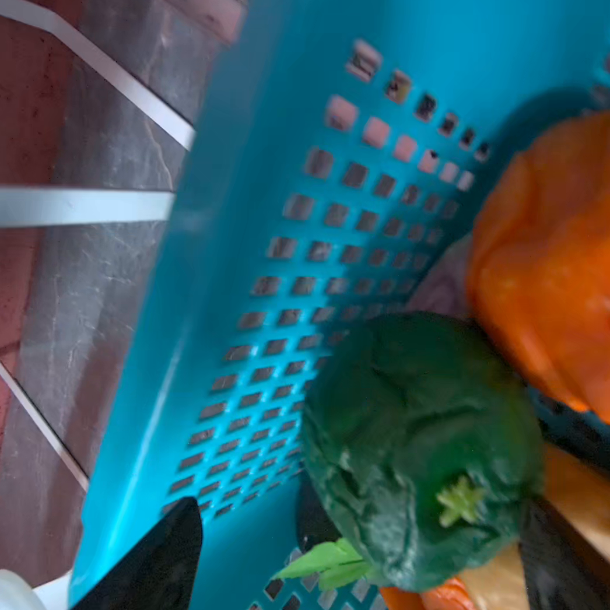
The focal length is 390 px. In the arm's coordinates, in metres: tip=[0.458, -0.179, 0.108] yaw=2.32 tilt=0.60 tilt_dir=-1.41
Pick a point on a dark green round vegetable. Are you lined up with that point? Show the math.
Dark green round vegetable: at (421, 431)
Spot straight below the gripper: (350, 522)
Error right in the image ≈ 0.016 m
Error up in the image ≈ 0.025 m
Image right, in the arm's axes = (cos(yaw), sin(yaw)) = (cos(2.32), sin(2.32)) = (-0.681, 0.732)
Image up, in the arm's axes = (-sin(yaw), cos(yaw)) = (-0.732, -0.681)
Move = error right * image right + error up * image up = 0.016 * (-0.681, 0.732) + 0.025 * (-0.732, -0.681) = (-0.029, -0.005) m
Goal = tip + move = (0.458, -0.179) + (-0.029, -0.005) = (0.429, -0.184) m
Length of the move = sqrt((-0.029)^2 + (-0.005)^2) = 0.029 m
Lined up (within 0.02 m)? 0.029 >= 0.02, so no
